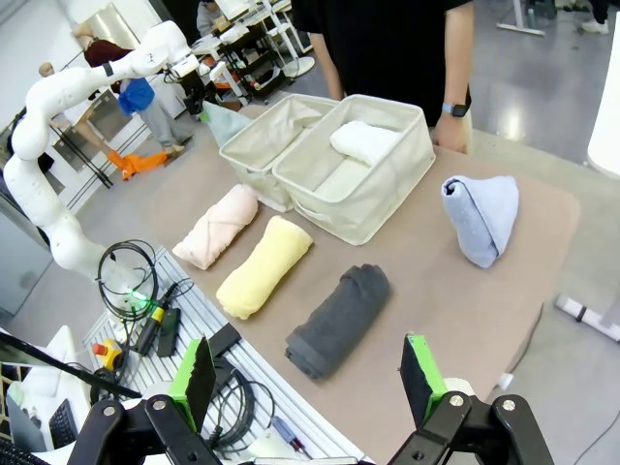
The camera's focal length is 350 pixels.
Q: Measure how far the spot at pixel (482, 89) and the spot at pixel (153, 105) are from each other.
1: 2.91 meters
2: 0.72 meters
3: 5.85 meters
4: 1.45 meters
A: 1
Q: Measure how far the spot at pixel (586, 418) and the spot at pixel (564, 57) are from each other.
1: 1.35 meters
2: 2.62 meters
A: 2
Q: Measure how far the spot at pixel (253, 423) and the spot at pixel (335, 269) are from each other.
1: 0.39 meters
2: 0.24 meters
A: 1
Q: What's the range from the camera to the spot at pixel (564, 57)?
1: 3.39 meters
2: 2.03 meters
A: 2
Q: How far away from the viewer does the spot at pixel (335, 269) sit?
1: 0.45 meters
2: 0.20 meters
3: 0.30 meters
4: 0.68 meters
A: 4
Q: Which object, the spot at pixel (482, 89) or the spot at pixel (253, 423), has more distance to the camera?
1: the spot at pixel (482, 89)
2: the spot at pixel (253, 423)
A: 1
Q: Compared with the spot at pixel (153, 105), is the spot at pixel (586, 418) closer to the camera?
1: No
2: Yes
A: 2
